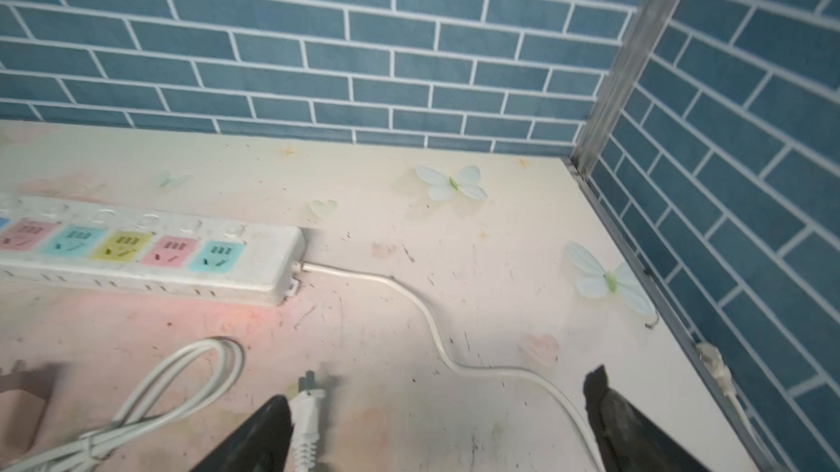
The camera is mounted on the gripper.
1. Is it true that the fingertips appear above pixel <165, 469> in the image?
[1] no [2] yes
2
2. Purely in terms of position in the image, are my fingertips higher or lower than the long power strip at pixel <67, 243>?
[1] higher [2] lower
2
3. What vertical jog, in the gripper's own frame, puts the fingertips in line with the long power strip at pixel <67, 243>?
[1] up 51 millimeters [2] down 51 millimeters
2
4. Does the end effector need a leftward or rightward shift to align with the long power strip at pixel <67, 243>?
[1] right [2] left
2
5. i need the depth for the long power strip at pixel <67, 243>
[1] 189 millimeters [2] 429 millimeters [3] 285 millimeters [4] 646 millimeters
3
